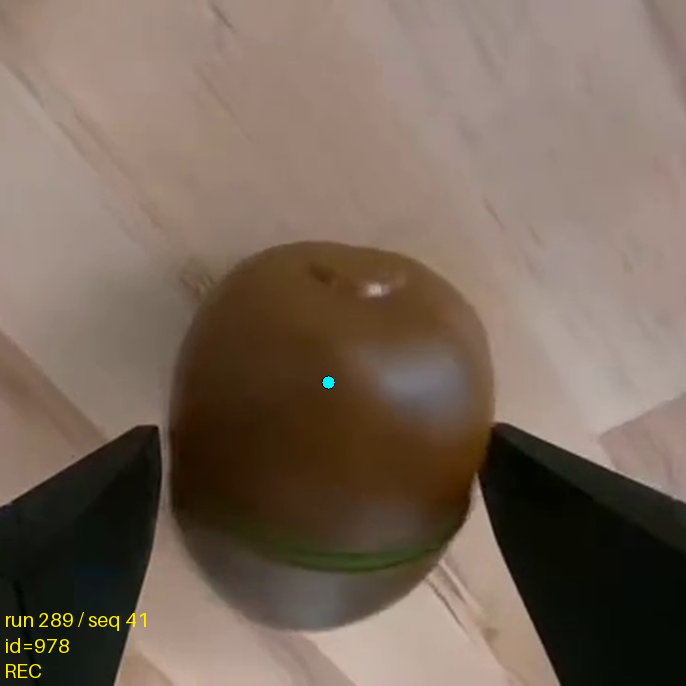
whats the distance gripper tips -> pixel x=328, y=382 about 1.0 inches
